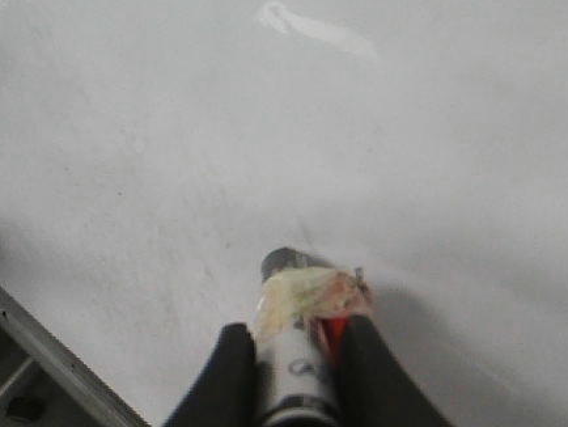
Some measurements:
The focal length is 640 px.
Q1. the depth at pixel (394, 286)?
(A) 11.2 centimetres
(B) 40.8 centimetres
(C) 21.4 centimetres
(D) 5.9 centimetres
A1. C

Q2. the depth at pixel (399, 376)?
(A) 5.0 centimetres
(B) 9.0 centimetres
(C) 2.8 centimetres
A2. B

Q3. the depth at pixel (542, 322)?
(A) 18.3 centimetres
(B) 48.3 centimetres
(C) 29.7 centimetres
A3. A

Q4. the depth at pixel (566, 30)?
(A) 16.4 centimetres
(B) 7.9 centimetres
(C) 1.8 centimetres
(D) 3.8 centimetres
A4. A

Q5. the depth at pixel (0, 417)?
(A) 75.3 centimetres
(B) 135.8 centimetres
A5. B

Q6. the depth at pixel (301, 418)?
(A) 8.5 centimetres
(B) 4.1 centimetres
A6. A

